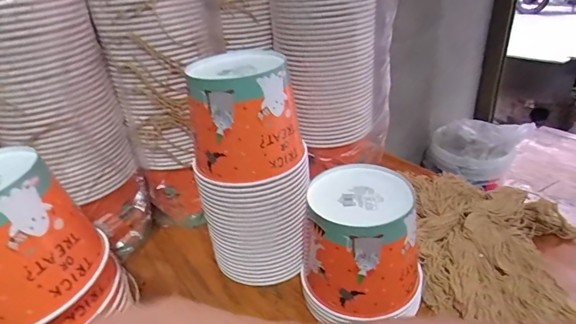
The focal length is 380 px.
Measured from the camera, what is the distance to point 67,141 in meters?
0.52

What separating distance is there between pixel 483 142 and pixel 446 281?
43.70 inches

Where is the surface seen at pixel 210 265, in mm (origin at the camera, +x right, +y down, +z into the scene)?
(-123, 166, 602)

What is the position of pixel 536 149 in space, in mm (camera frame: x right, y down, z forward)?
(1585, -81, 2412)

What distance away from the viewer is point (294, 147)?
49.7cm

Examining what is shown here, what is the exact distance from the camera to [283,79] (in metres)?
0.46

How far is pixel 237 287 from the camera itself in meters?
0.56

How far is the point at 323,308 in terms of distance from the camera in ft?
1.59

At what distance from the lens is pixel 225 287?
56.0 cm

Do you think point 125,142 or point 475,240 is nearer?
point 475,240

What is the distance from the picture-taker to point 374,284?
1.438ft

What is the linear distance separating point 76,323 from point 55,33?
1.133 feet

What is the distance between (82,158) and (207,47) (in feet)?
0.80

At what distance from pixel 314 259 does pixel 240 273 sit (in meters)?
0.15

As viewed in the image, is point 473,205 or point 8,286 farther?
point 473,205

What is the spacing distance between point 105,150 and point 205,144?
0.19 metres

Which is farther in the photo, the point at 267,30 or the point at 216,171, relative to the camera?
the point at 267,30

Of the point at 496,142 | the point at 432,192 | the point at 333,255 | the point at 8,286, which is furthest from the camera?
the point at 496,142

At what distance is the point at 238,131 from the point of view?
450 millimetres

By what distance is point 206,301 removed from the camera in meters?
0.54

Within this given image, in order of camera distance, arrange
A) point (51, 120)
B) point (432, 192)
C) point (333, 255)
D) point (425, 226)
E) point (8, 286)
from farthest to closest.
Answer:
point (432, 192) > point (425, 226) > point (51, 120) > point (333, 255) > point (8, 286)

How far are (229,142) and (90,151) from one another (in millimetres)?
231

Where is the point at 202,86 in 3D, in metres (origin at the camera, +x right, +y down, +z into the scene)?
(-0.100, -0.088, 0.442)
